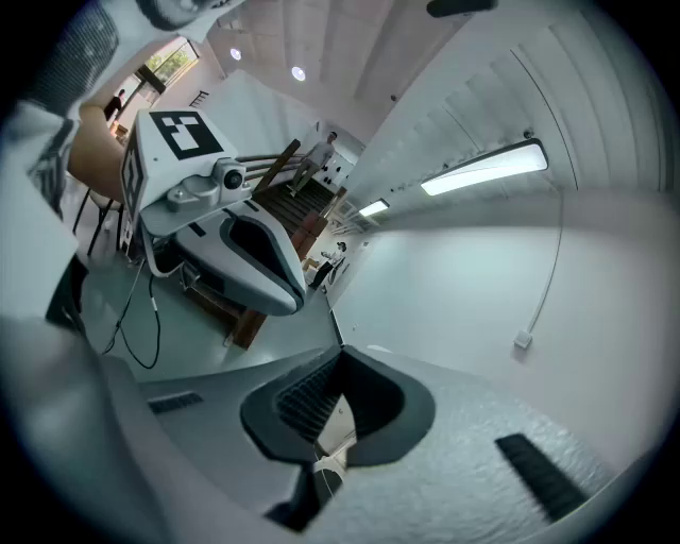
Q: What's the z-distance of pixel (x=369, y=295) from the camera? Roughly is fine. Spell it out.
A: two hundred seventy centimetres
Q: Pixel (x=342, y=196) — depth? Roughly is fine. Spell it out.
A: three hundred thirty-seven centimetres
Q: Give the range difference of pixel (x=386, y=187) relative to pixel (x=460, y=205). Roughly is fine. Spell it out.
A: ninety-four centimetres
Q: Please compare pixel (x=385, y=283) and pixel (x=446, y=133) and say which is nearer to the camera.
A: pixel (x=446, y=133)
